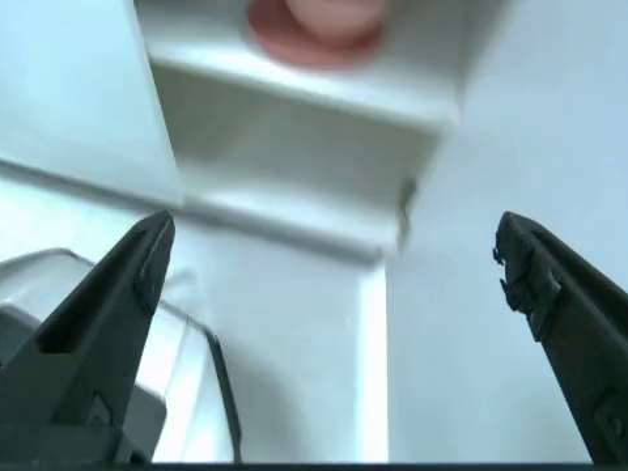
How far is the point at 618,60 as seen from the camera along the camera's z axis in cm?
21.6

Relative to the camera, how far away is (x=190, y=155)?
29.36 inches

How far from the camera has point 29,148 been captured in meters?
0.70

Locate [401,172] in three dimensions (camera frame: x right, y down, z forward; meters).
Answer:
(0.146, -0.107, 0.725)

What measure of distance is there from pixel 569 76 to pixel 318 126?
0.56 meters

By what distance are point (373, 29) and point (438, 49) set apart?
83 mm

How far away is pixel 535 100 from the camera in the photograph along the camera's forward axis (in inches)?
11.21

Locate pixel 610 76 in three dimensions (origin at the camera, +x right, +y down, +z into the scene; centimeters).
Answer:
(15.3, -8.3, 21.9)

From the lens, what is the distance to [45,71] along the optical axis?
535 mm

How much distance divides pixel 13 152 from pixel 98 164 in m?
0.17

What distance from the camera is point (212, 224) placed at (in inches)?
31.97

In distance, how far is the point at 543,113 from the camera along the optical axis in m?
0.27

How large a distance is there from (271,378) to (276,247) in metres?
0.24

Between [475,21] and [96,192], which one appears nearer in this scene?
[475,21]

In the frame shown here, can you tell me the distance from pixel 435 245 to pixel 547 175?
0.665 ft

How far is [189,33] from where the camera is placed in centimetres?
50.0

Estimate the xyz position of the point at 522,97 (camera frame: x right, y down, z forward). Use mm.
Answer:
(149, -99, 303)

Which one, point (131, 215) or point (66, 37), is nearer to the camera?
point (66, 37)

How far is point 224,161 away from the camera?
74.3cm

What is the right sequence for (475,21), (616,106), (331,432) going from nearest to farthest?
(616,106), (475,21), (331,432)

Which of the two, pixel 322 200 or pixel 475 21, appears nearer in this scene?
pixel 475 21

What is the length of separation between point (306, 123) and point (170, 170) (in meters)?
0.26

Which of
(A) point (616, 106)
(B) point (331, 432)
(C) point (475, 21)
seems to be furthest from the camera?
(B) point (331, 432)
